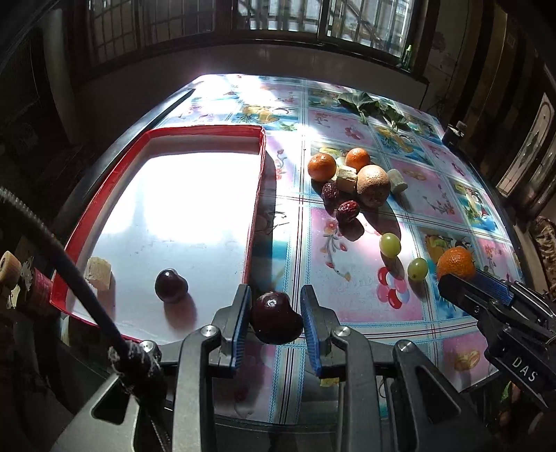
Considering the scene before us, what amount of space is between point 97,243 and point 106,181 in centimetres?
8.5

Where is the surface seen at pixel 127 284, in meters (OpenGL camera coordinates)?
(-0.142, -0.047, -0.166)

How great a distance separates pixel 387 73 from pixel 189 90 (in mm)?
1254

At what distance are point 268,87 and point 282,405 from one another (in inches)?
24.89

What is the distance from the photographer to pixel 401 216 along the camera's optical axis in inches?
9.69

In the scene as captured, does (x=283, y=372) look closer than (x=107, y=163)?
Yes

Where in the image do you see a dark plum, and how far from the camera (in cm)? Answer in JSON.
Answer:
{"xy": [274, 316], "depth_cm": 10.4}

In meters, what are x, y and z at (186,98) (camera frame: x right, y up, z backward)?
(-0.236, 0.362, -0.446)

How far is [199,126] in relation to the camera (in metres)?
0.288

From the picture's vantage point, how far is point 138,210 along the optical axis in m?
0.219

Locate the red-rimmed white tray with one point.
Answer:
[251, 208]

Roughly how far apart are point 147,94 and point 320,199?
1612mm

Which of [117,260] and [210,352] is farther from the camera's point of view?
[117,260]

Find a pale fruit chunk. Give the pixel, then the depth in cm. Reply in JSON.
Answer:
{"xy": [99, 274], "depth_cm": 14.4}

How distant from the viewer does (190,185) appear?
0.810 ft

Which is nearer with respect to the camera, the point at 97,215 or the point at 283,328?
the point at 283,328

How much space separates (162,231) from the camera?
8.07 inches

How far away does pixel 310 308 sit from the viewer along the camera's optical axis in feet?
0.323

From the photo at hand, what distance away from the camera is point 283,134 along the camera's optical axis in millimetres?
332

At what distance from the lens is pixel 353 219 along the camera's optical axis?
0.736 ft

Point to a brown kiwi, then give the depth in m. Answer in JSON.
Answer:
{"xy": [374, 181], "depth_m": 0.219}
